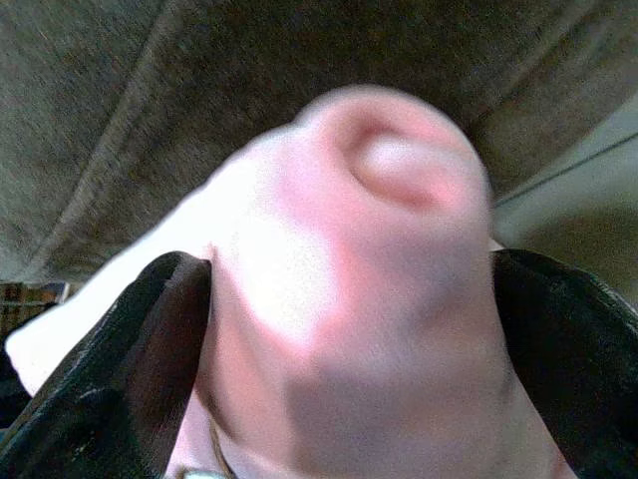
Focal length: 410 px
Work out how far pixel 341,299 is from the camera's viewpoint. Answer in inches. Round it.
3 inches.
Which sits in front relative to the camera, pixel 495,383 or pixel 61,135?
Pixel 495,383.
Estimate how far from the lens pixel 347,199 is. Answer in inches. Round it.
3 inches.
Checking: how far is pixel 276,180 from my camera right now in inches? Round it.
3 inches.
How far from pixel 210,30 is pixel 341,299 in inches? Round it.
3 inches.
